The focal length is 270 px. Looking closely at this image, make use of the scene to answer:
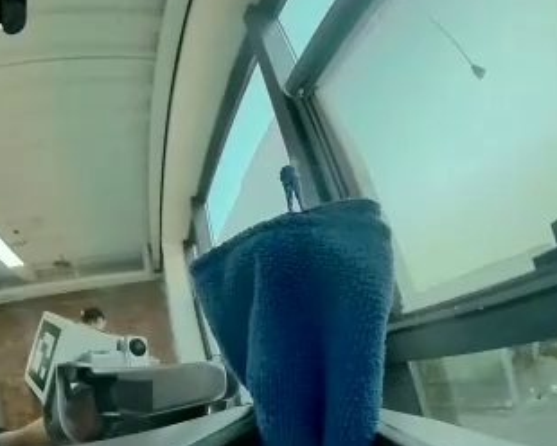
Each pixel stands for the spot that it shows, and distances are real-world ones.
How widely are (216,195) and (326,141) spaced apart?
139.3cm

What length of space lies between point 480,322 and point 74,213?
3362 mm

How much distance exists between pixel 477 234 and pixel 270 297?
0.53 meters

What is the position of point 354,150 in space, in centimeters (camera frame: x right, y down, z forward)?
(20.8, -20.8, 74.2)

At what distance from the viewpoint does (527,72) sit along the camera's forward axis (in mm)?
340

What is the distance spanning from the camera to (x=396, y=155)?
621 millimetres

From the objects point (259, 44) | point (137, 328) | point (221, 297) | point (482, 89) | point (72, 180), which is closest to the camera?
point (221, 297)

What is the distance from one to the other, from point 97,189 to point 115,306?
1.79 metres

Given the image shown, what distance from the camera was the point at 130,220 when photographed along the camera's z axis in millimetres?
3006

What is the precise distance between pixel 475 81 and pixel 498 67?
5.3 cm

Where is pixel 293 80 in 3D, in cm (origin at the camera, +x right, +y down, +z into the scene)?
(4.2, -47.2, 87.0)

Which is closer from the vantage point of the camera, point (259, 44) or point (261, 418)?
point (261, 418)

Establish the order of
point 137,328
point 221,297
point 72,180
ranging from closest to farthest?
1. point 221,297
2. point 72,180
3. point 137,328

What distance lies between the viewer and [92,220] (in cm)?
277.9

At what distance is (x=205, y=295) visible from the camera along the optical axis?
3.89 inches

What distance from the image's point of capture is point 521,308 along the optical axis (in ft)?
1.06

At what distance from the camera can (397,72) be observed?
1.951 ft

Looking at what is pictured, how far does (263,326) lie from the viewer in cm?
7.6

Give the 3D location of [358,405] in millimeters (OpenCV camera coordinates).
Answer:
(21, 49, 60)

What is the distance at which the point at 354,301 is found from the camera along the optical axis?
0.07 meters

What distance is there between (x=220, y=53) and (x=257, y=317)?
1.63 m

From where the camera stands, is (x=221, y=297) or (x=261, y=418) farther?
(x=221, y=297)

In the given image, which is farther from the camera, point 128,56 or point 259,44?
point 128,56
